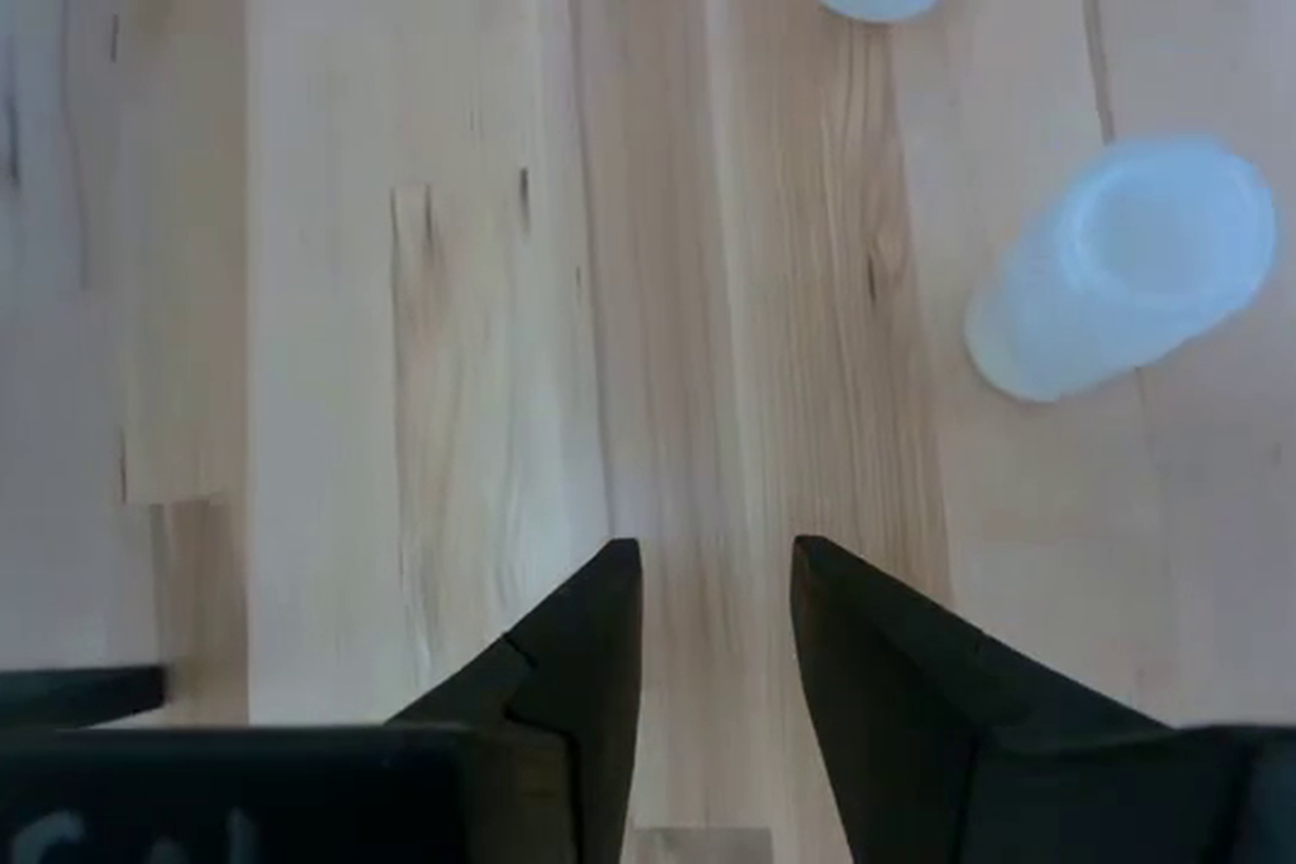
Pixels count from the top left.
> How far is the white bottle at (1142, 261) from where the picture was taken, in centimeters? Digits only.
11.5
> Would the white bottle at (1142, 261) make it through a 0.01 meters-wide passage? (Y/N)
N
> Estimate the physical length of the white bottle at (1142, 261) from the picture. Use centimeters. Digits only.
6.2
